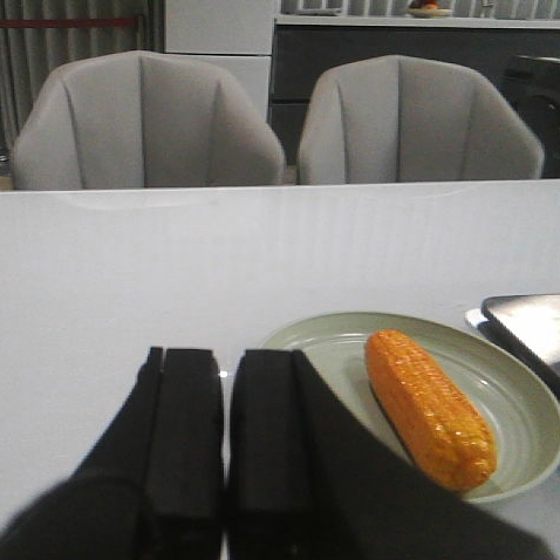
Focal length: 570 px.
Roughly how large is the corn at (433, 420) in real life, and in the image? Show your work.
Physical span ≈ 12.2 cm
Edges: (370, 335), (480, 482)
Apparent span = √((480 - 370)² + (482 - 335)²) = 184 px
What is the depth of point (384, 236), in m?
0.706
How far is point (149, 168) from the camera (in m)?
1.147
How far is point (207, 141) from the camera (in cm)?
111.9
